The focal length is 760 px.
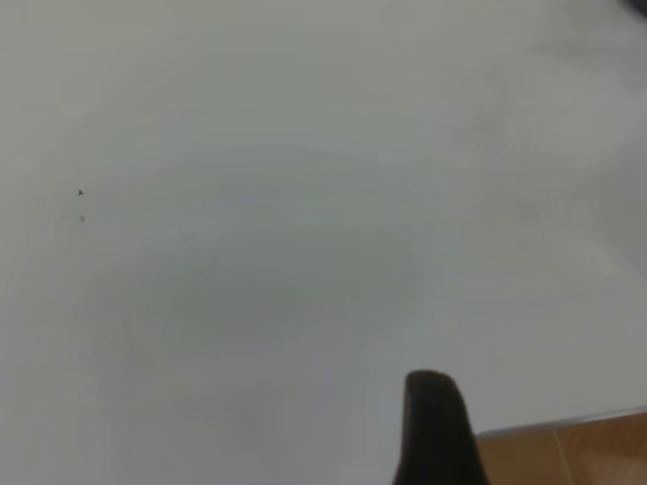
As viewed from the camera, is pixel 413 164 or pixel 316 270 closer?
pixel 316 270

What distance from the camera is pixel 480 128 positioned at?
1.874 ft

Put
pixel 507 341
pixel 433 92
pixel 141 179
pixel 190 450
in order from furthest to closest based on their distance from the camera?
pixel 433 92, pixel 141 179, pixel 507 341, pixel 190 450

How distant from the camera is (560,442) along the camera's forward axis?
1456 millimetres

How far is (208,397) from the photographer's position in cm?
47.7

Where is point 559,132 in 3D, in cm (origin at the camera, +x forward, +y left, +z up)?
(57.1, -17.4, 8.1)

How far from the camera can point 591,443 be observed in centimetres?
145.8

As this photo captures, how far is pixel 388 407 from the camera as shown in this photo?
0.368ft

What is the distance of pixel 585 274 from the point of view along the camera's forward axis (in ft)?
1.709

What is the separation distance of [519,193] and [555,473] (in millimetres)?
1039

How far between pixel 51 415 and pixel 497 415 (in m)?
0.276

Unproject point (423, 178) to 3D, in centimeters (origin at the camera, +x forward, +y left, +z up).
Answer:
(55.1, -7.2, 4.6)

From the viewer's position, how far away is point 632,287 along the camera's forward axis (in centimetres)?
51.7

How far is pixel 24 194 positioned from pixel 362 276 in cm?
24.5

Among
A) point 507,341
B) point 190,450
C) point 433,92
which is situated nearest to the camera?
point 190,450

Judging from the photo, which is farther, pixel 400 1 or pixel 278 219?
pixel 400 1

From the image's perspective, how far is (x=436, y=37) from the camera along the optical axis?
0.608 metres

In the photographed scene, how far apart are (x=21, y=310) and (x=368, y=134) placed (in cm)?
27.2

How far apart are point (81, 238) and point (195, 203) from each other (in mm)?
82

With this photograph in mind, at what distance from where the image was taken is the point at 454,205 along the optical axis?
542 mm

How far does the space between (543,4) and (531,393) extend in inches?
12.75

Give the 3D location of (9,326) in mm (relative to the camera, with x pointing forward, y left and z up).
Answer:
(494, 204, -55)

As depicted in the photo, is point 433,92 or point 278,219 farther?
point 433,92
